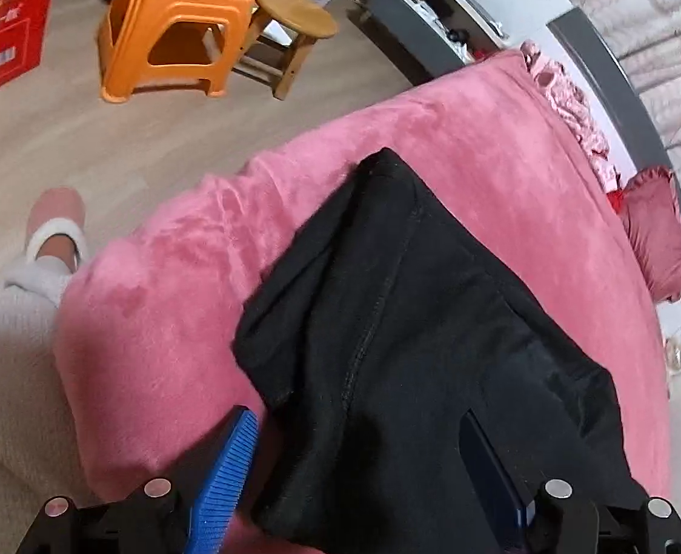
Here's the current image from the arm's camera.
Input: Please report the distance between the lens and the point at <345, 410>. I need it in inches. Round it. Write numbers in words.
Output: six inches
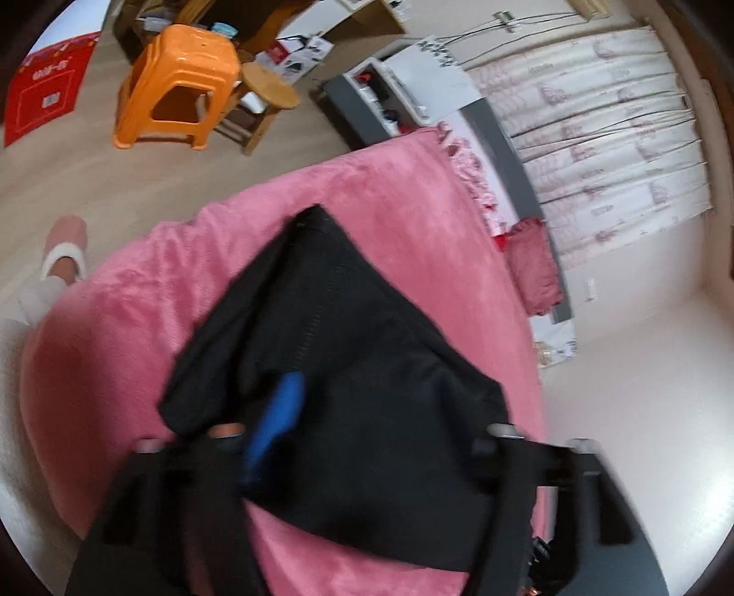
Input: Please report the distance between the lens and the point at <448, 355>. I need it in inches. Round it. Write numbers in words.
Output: eleven inches
